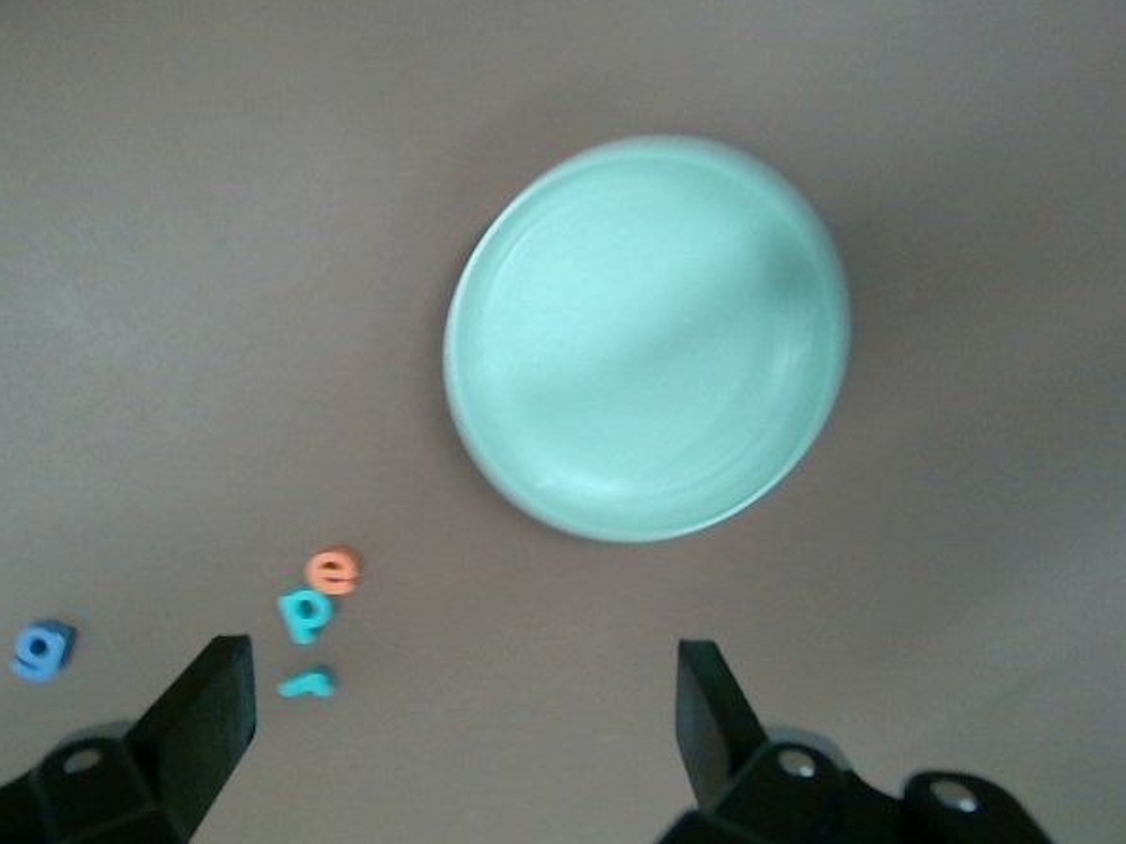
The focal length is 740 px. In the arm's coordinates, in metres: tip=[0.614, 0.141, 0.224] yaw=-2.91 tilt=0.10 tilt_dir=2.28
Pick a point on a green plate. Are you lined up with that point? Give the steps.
Green plate: at (650, 321)
Where the gripper would land: (474, 422)
Gap right in the image ~ 0.092 m
Gap up in the image ~ 0.048 m
Image right, in the arm's axes = (cos(yaw), sin(yaw)) = (cos(-2.91), sin(-2.91)) = (-0.973, -0.230)
Image up, in the arm's axes = (-sin(yaw), cos(yaw)) = (0.230, -0.973)
Move = gap right * image right + gap up * image up = 0.092 * (-0.973, -0.230) + 0.048 * (0.230, -0.973) = (-0.078, -0.068) m
Target = tip + move = (0.614, 0.141) + (-0.078, -0.068) = (0.536, 0.073) m
Length of the move = sqrt((-0.078)**2 + (-0.068)**2) = 0.103 m
Lined up (within 0.02 m)? 0.103 >= 0.02, so no
